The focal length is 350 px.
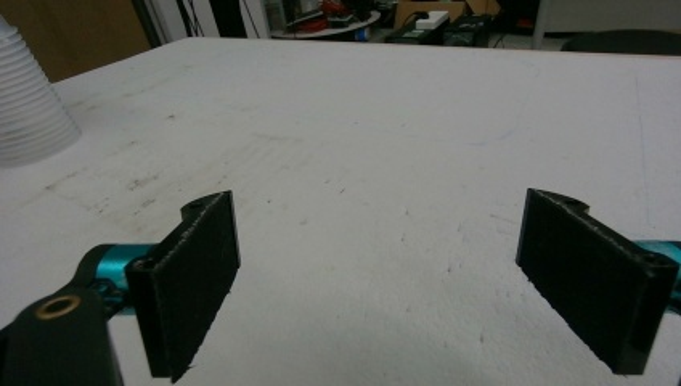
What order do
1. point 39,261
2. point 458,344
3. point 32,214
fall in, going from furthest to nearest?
1. point 32,214
2. point 39,261
3. point 458,344

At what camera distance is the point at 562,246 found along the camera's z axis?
7.7 centimetres

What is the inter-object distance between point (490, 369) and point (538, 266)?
0.06 m

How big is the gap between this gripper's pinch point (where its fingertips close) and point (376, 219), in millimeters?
77

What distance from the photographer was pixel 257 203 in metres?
0.21

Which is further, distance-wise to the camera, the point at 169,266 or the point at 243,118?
the point at 243,118

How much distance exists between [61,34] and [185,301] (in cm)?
199.6

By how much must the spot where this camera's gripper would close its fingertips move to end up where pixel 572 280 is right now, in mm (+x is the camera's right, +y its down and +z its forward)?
(41, 12, -38)

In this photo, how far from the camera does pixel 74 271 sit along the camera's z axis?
18.5 cm

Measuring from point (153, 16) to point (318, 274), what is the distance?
87.03 inches

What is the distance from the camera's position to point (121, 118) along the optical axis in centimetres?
35.6

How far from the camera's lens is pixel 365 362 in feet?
0.42

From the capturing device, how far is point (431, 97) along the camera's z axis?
30.1cm

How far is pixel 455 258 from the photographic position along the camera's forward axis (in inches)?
6.33

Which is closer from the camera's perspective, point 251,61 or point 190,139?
point 190,139

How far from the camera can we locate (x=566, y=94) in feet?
0.91

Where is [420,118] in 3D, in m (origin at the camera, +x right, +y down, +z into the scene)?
(0.062, -0.058, 0.273)

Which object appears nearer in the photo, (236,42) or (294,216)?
(294,216)

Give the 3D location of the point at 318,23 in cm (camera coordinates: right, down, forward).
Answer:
(-16.3, -129.5, 266.6)

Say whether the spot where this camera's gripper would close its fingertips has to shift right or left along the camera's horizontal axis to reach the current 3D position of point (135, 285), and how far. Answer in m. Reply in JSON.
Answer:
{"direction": "left", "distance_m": 0.046}

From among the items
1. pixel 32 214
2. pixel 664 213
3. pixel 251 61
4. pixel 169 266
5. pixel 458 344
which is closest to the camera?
pixel 169 266

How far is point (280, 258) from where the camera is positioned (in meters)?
0.17

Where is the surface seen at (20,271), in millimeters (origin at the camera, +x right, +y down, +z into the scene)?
(-175, 43, 190)

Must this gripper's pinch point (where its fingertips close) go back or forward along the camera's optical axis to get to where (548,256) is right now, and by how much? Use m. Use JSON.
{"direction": "back", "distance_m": 0.030}

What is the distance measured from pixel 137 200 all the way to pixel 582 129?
30.1cm

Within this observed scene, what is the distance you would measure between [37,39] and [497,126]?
1.91 m

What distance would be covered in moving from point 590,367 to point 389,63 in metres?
0.34
